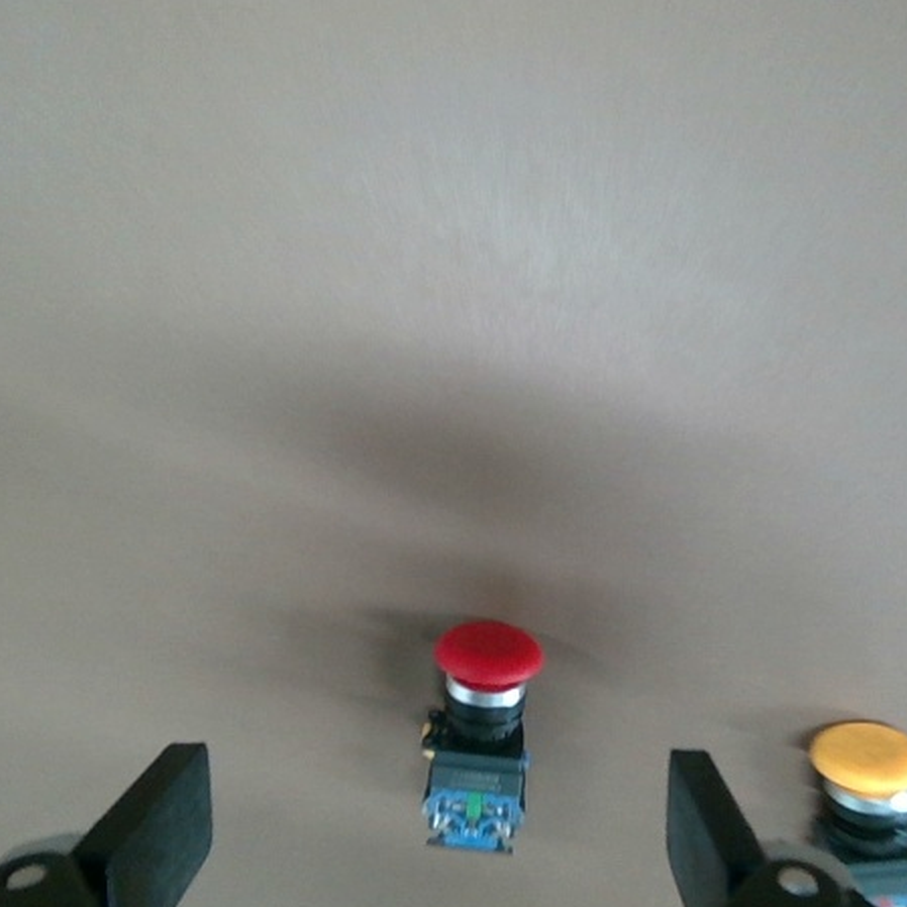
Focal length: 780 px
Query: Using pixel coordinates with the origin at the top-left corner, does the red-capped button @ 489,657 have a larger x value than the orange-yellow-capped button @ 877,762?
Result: no
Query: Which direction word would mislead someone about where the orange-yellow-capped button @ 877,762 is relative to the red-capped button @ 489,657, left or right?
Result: left
